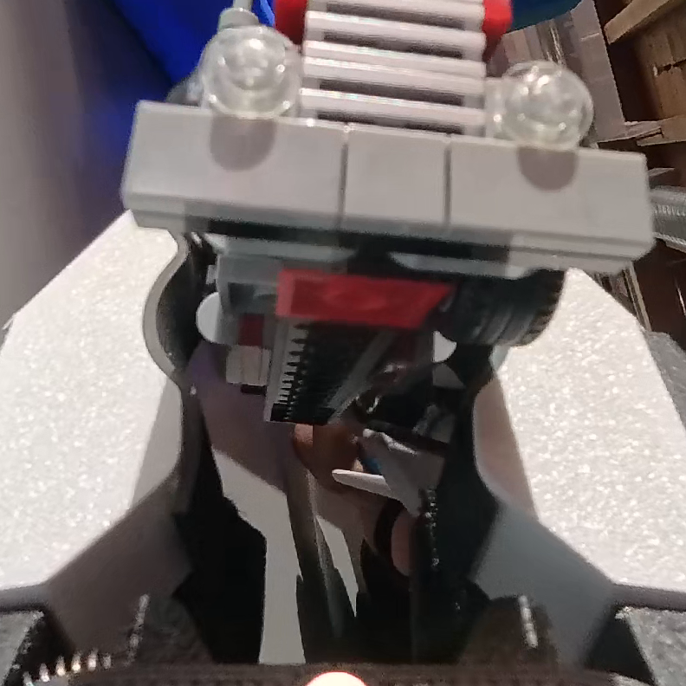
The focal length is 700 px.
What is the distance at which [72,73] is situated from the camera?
0.190m

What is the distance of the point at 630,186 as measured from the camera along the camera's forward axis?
6.2 centimetres

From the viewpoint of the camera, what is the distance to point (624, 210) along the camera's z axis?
6.2cm

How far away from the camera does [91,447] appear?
7.8 centimetres

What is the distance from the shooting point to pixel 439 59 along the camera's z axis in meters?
0.069

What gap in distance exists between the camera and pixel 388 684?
0.190ft

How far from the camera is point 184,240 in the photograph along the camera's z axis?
0.108 meters

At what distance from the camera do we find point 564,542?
70 mm
